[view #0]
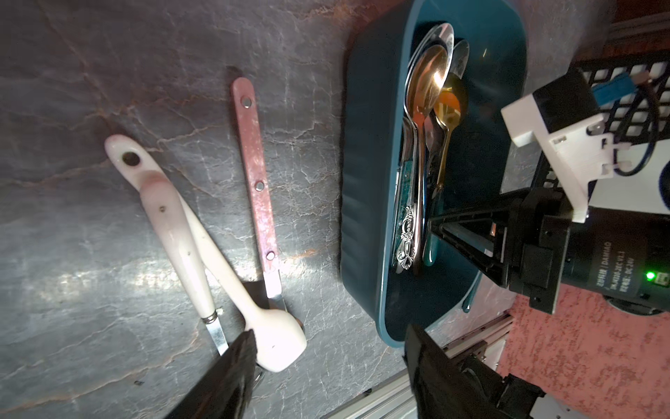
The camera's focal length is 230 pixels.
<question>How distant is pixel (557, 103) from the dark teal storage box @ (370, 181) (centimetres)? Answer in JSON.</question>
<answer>{"result_cm": 13.7}</answer>
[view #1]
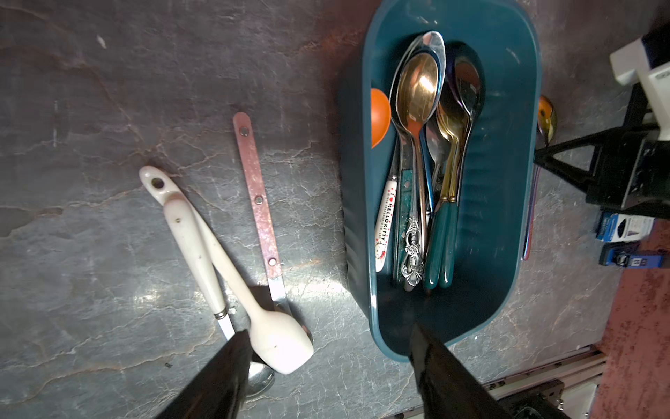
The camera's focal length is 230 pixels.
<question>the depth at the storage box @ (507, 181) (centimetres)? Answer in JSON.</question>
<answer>{"result_cm": 21.6}</answer>
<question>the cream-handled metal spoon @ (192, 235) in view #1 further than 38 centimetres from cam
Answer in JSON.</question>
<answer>{"result": false}</answer>
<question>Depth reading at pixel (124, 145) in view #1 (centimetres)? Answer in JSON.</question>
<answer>{"result_cm": 14.5}</answer>
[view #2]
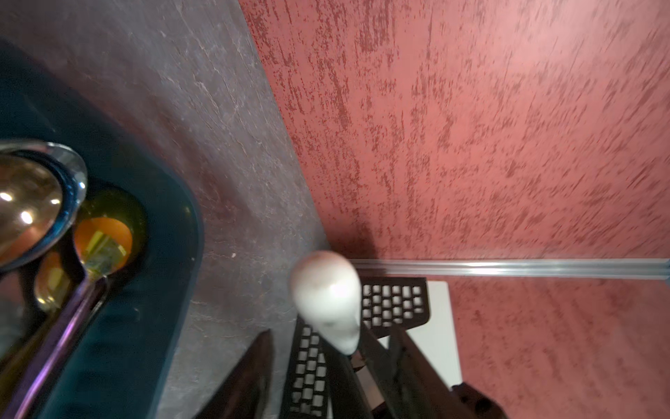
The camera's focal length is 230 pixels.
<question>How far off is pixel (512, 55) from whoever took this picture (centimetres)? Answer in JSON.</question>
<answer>{"result_cm": 35.7}</answer>
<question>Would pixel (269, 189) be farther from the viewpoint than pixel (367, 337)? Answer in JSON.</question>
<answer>{"result": true}</answer>
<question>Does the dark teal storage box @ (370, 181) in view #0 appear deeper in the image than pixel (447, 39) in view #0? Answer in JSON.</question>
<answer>{"result": false}</answer>
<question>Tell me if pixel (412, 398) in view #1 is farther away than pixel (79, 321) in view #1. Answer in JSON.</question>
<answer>{"result": true}</answer>
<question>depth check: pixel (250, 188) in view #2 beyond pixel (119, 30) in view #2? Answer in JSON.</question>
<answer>{"result": true}</answer>
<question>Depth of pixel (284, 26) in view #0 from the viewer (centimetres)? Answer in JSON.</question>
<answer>{"result_cm": 14.3}</answer>
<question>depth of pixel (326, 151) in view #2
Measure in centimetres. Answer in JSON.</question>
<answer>{"result_cm": 53.0}</answer>
